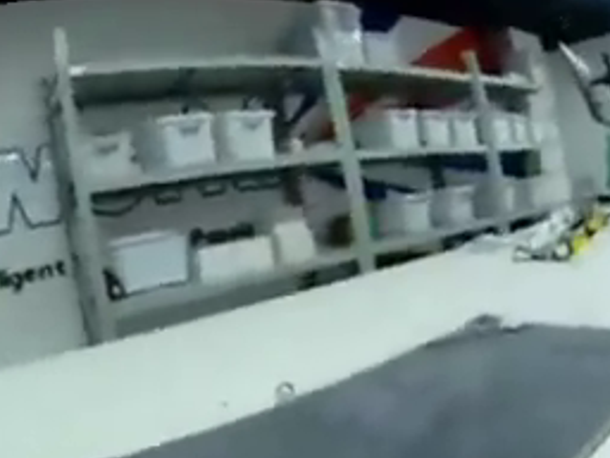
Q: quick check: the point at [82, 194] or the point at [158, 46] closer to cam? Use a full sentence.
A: Checking the point at [82, 194] against the point at [158, 46], the one with less depth is the point at [82, 194].
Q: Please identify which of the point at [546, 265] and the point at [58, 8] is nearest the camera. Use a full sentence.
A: Comparing how far the point at [546, 265] and the point at [58, 8] are from the camera, the nearer is the point at [546, 265].
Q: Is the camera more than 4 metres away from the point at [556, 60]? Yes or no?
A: yes
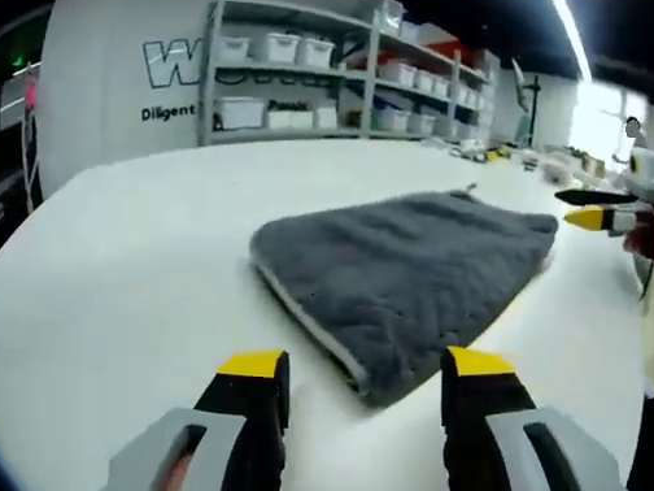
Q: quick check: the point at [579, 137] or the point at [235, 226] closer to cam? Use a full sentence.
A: Checking the point at [579, 137] against the point at [235, 226], the one with less depth is the point at [235, 226].
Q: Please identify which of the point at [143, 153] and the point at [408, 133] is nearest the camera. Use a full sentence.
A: Comparing how far the point at [143, 153] and the point at [408, 133] are from the camera, the nearer is the point at [143, 153].
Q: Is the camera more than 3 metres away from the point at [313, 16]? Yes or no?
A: no
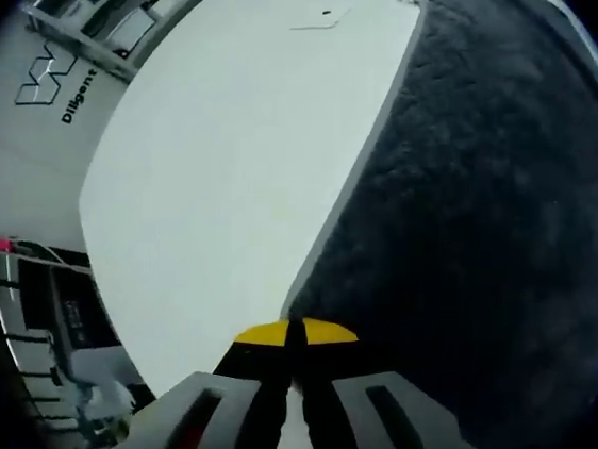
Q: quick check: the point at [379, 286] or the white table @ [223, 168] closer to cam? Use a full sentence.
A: Checking the point at [379, 286] against the white table @ [223, 168], the one with less depth is the point at [379, 286].
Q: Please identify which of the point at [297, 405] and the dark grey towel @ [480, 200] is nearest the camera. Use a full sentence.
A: Comparing how far the point at [297, 405] and the dark grey towel @ [480, 200] are from the camera, the nearer is the dark grey towel @ [480, 200].
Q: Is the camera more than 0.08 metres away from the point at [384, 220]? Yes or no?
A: yes
